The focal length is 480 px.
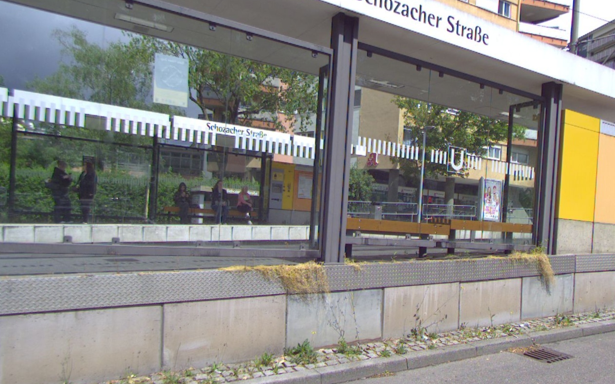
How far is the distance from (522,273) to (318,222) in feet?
10.9

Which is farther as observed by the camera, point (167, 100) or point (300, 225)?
point (300, 225)

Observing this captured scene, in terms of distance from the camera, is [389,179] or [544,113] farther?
[389,179]

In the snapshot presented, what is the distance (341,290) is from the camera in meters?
5.02

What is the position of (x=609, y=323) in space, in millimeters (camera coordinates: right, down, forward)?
(4263, 1779, 6460)

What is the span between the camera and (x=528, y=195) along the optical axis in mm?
6854

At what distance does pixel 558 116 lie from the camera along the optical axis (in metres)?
6.92

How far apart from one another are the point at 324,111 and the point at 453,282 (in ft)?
8.49

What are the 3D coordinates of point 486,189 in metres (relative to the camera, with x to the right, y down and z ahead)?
(8.30, -0.14, 21.78)

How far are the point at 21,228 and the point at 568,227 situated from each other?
37.4 feet

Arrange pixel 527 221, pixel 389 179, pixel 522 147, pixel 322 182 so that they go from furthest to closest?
pixel 522 147 → pixel 389 179 → pixel 527 221 → pixel 322 182

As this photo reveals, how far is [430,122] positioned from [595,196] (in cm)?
2390

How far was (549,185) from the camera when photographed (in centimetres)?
684

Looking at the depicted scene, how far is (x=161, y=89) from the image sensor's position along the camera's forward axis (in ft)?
14.4

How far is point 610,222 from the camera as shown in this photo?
7607mm

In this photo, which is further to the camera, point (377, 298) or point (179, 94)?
point (377, 298)

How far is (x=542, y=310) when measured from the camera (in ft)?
21.7

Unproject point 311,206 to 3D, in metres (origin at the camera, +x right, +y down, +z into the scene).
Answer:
(0.05, 0.17, 5.77)

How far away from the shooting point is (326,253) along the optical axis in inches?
199

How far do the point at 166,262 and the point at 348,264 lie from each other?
1.85 meters

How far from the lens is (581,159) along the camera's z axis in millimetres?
7241

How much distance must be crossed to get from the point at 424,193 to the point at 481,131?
10747mm

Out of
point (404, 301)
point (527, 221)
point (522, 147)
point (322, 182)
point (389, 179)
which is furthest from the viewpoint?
point (522, 147)
